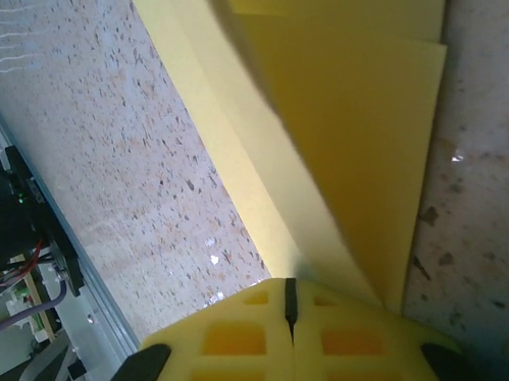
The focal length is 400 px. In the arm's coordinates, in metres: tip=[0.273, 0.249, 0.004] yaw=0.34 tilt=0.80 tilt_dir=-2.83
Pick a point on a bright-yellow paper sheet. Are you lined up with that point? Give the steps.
Bright-yellow paper sheet: pixel (292, 16)
Going straight down, the gripper lands at: (302, 296)
Offset right in the image ≈ 0.001 m
Offset up in the image ≈ 0.063 m
Image right, in the arm's axes = (cos(yaw), sin(yaw)) = (cos(0.34), sin(0.34)) = (0.943, 0.333)
Image up, in the arm's axes = (-sin(yaw), cos(yaw)) = (-0.333, 0.943)
Move = offset right × image right + offset up × image up = 0.001 × (0.943, 0.333) + 0.063 × (-0.333, 0.943) = (-0.020, 0.060) m
New position = tip + move = (0.273, 0.249) + (-0.020, 0.060) = (0.253, 0.309) m
Length of the move = √((-0.020)² + 0.060²) = 0.063 m
Lined up (within 0.02 m)? 0.063 ≥ 0.02, so no
